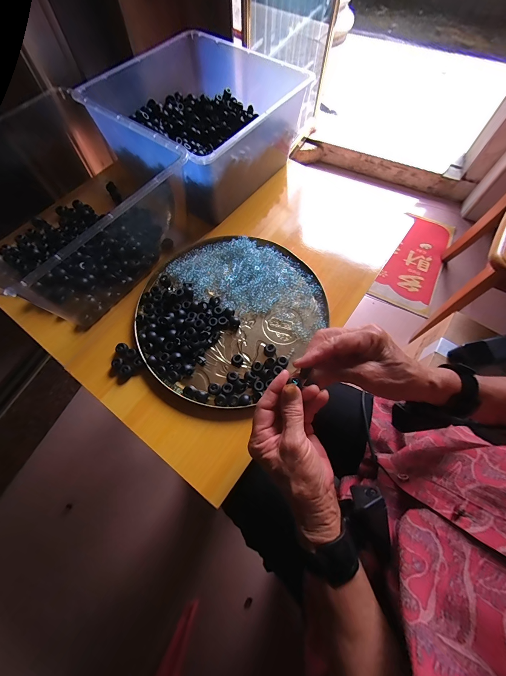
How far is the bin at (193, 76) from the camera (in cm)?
51.2
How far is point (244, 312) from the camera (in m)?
0.42
